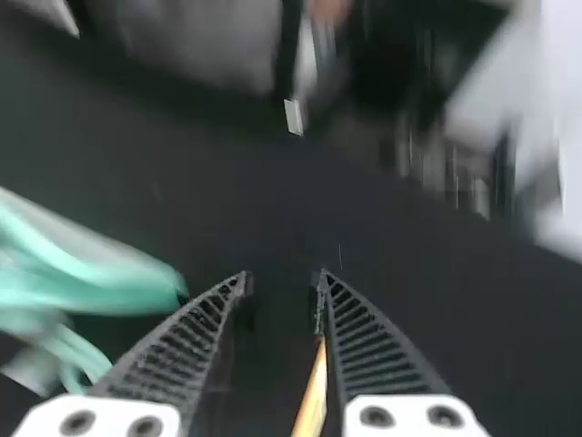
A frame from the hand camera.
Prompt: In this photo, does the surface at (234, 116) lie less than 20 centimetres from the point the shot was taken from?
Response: nope

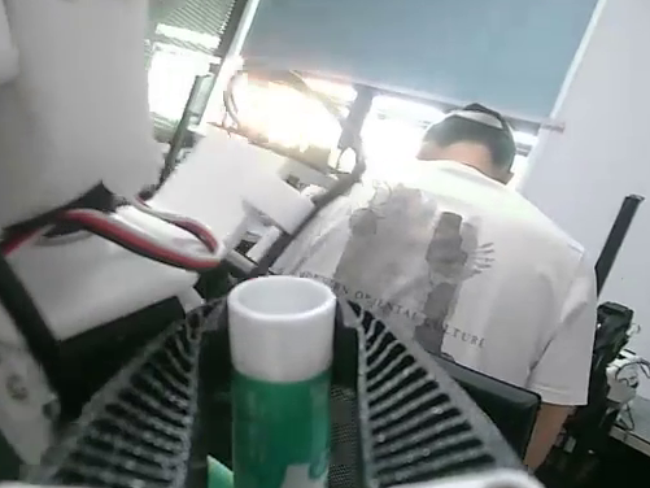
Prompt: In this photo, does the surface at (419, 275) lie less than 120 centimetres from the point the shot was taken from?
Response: yep

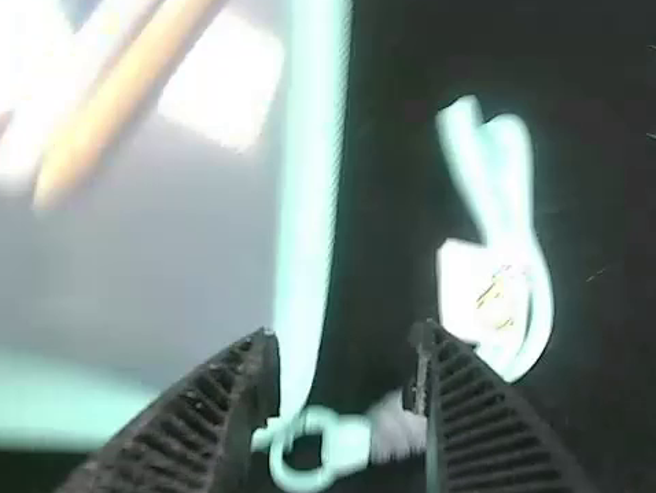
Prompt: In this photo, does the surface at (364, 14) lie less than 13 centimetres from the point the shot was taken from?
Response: nope

